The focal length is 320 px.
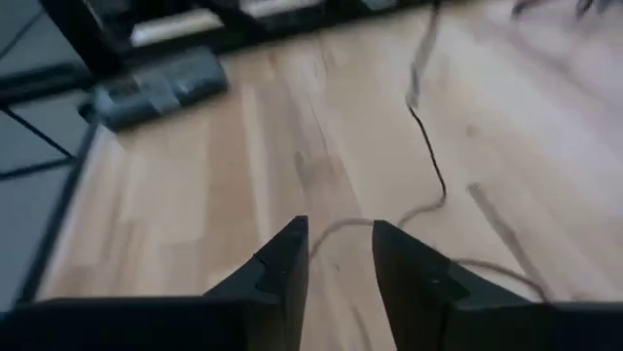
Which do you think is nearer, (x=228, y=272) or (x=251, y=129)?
(x=228, y=272)

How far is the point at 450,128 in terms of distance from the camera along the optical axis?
31.1cm

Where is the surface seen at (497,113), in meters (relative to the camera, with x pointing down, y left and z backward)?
(-0.064, -0.186, -0.315)

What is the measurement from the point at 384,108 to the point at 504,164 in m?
0.130

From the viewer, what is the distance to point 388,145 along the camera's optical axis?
1.007 feet

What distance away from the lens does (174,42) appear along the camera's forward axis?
48.3 cm

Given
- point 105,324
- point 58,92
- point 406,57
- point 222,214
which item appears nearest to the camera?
point 105,324

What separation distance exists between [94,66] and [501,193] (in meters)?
0.521

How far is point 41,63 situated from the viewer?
489mm

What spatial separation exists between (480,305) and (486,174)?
25.0 centimetres

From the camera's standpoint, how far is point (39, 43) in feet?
8.215

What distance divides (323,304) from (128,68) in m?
0.438

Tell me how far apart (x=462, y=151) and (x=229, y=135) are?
0.240 m

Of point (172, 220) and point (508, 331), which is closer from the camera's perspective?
point (508, 331)

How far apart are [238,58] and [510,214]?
0.395 meters

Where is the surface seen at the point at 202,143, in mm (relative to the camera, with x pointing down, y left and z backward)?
(-36, 121, -346)

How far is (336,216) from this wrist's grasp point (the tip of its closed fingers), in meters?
0.155

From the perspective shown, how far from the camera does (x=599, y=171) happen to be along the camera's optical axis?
25.8 cm

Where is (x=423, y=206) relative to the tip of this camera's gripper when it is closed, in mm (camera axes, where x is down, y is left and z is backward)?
(5, -80, -149)

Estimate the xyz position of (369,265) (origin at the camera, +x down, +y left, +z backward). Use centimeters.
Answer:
(6.5, -4.2, -23.2)

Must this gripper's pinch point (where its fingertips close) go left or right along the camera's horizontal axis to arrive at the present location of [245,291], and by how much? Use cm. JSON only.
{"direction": "left", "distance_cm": 2.3}

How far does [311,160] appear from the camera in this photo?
0.308m

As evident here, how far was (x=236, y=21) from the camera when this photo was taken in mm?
441

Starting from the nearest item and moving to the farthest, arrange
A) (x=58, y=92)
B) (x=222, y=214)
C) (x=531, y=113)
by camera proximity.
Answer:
(x=222, y=214) → (x=531, y=113) → (x=58, y=92)

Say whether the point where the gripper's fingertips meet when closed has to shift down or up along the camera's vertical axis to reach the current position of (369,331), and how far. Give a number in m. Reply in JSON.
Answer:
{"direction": "down", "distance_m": 0.082}

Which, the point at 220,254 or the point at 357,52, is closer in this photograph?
the point at 220,254

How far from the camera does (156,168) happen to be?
0.330m
